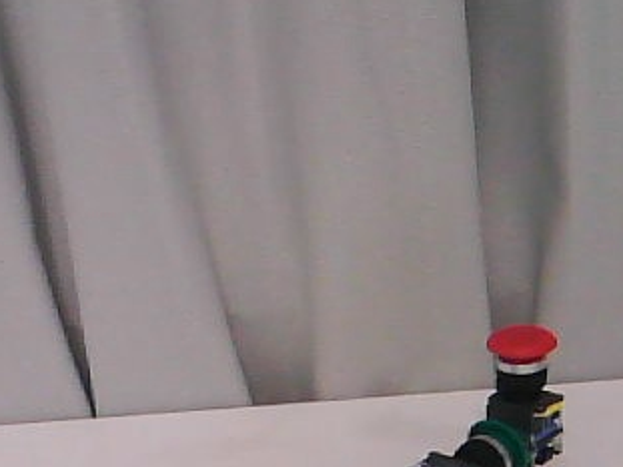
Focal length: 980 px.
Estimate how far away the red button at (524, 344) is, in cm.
54.8
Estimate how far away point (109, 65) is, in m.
0.595
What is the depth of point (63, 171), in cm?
62.6
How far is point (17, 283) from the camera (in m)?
0.667
